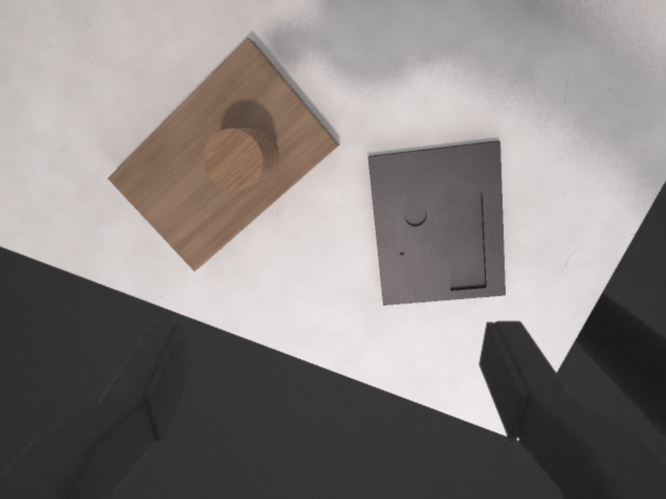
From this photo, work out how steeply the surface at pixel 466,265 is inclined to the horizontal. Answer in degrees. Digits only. 0
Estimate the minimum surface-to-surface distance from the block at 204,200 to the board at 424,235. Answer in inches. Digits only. 1.0
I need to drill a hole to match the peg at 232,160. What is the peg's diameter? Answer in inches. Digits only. 1.7
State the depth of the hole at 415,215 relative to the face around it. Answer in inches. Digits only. 0.2
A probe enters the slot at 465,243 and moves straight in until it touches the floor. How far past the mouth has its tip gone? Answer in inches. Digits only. 0.2
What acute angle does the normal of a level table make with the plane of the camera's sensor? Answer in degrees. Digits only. 74
